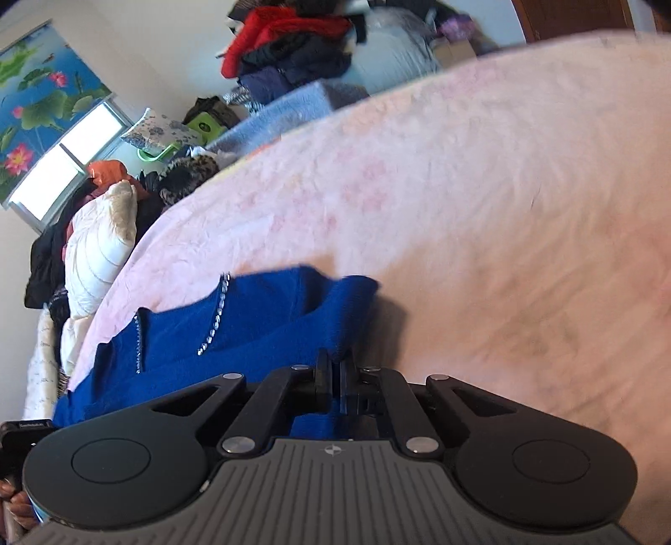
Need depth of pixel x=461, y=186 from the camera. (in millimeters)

195 millimeters.

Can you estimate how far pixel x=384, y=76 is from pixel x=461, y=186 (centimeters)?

134.4 centimeters.

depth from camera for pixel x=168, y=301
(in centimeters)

33.7 centimeters.

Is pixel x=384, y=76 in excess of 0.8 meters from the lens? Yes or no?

Yes.

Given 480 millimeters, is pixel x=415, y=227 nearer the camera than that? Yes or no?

Yes.

